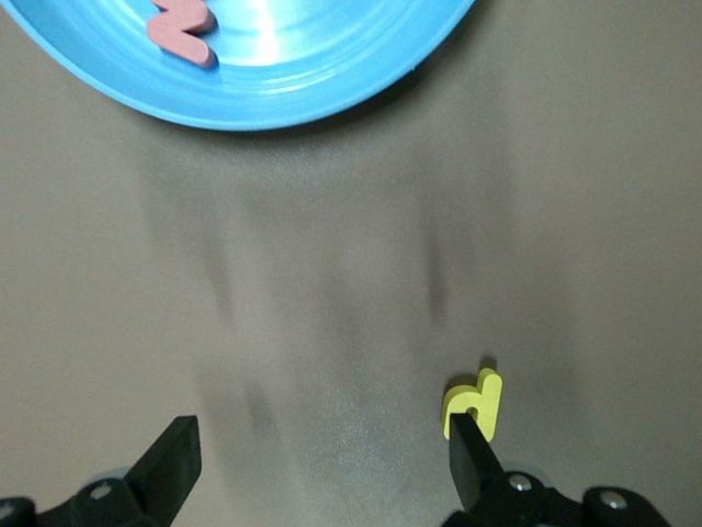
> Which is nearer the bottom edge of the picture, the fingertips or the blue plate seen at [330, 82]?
the fingertips
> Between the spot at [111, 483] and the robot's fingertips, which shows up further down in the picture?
the spot at [111, 483]
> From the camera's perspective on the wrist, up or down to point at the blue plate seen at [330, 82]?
up
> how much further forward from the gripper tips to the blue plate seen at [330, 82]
about 9 mm
